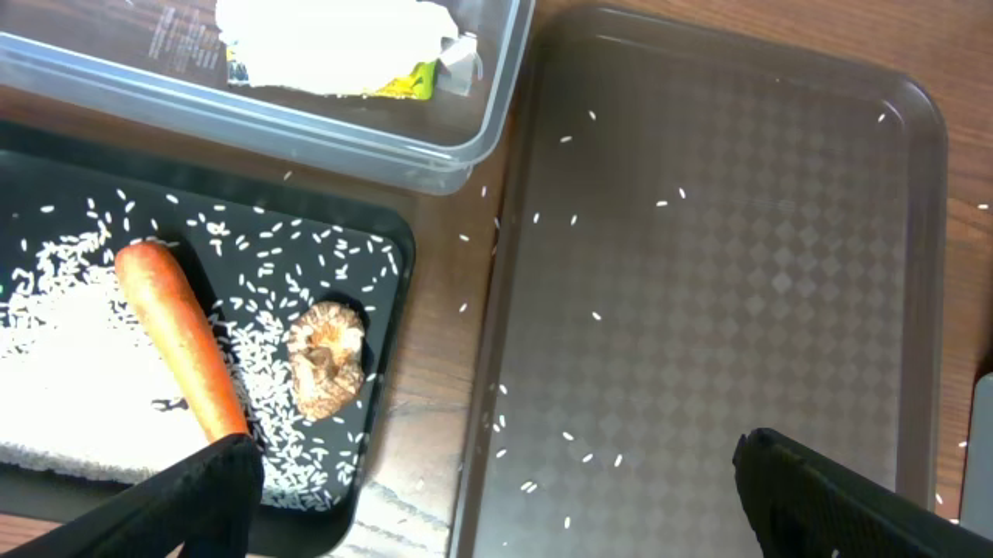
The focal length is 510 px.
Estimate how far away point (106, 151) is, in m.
0.294
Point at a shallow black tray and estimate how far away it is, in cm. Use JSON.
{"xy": [756, 284], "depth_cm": 33.3}
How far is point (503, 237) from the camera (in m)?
0.317
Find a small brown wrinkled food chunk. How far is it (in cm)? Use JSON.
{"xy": [326, 332], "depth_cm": 28.2}
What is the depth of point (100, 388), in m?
0.278
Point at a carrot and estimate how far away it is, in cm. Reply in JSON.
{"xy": [152, 281], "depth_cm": 26.5}
